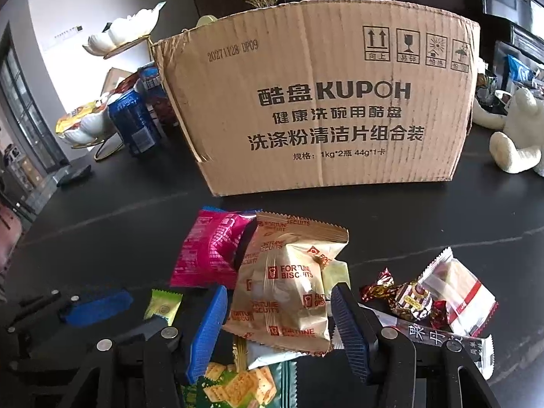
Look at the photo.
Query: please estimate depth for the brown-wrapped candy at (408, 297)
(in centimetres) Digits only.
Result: 11.6
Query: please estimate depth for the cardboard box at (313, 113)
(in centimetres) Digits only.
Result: 14.6
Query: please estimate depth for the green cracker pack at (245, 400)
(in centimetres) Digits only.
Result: 10.3
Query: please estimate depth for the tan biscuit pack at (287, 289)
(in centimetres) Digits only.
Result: 12.0
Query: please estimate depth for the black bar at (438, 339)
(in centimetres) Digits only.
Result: 9.6
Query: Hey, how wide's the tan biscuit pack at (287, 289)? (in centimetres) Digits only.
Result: 5.2
